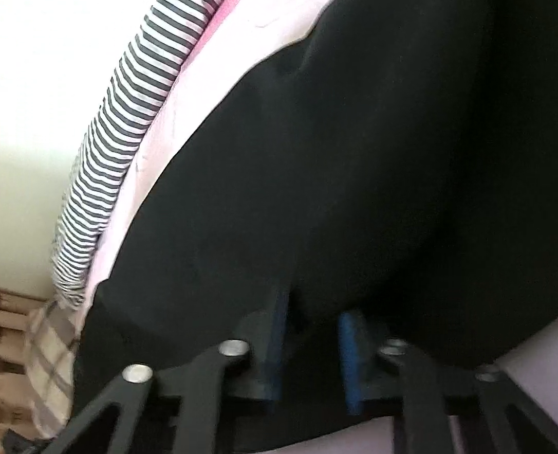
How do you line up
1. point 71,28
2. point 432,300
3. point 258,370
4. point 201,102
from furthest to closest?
point 71,28 > point 201,102 > point 432,300 > point 258,370

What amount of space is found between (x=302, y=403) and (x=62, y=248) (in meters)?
0.65

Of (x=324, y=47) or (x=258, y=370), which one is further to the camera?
(x=324, y=47)

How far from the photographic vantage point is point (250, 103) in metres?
0.17

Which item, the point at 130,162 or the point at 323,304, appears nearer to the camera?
the point at 323,304

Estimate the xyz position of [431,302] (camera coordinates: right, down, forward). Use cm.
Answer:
(4.9, 2.5, 9.2)

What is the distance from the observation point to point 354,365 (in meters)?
0.07

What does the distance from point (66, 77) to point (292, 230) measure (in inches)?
24.53

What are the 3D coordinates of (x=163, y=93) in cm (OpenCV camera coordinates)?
(-17.8, -19.4, 42.2)

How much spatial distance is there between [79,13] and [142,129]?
0.913ft

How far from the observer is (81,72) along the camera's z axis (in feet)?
1.58

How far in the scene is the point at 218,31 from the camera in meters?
0.34

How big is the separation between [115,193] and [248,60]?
382mm

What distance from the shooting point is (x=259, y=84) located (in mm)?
164

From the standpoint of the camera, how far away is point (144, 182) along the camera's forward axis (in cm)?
40.4

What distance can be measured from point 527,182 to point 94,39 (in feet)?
2.14

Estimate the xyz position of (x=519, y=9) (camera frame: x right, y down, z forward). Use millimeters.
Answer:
(95, -87, 77)

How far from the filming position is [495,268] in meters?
0.08

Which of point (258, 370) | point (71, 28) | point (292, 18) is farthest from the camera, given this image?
point (71, 28)

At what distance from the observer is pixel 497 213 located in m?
0.08

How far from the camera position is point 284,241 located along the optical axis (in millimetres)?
141

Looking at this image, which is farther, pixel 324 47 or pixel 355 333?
pixel 324 47
